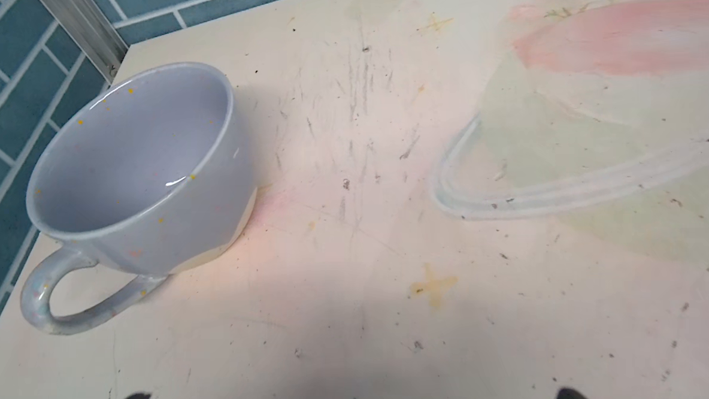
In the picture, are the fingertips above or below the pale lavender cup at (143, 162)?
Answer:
The fingertips appear below the pale lavender cup at (143, 162) in the picture.
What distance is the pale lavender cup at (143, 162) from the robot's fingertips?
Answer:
Right now, the pale lavender cup at (143, 162) is 0.23 meters from the gripper tips.
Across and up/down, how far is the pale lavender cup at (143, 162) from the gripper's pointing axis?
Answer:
In the gripper's frame, pointing the fingers straight at the pale lavender cup at (143, 162) calls for a shift of 0.14 meters left and 0.04 meters down.
